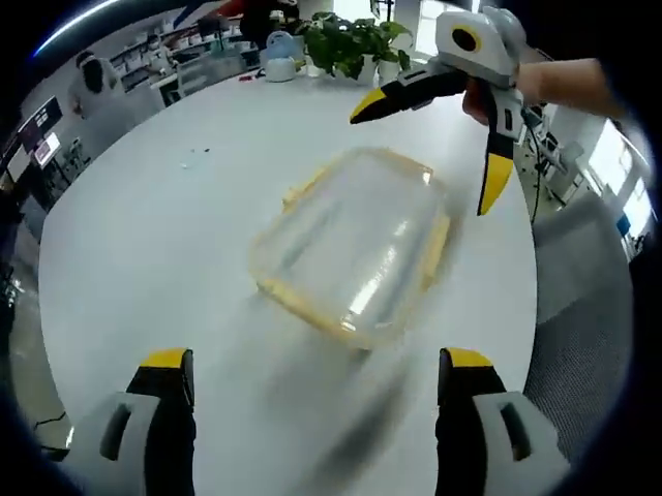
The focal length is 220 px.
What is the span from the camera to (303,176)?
286 millimetres

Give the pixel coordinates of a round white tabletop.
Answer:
[134,238]

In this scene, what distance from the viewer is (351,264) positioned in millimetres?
214

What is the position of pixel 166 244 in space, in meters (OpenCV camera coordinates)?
(-0.195, -0.007, 0.218)

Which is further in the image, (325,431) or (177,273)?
(177,273)

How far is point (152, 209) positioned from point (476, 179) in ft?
1.795

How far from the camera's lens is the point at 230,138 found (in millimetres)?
352

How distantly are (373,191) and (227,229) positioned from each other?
188mm

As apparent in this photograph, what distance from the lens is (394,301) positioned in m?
0.194

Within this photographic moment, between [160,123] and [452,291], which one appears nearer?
[452,291]

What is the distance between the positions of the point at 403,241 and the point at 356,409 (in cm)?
17.6

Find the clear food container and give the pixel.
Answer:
(357, 243)

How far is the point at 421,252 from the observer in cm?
22.4

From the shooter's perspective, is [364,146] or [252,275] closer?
[252,275]

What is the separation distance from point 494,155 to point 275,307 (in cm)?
22.0

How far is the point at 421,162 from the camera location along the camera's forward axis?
322mm

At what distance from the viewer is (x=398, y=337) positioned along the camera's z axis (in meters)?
0.174

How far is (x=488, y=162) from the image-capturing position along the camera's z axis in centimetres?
11.5

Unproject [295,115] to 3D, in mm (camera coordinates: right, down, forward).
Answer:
(-65, -293, 409)
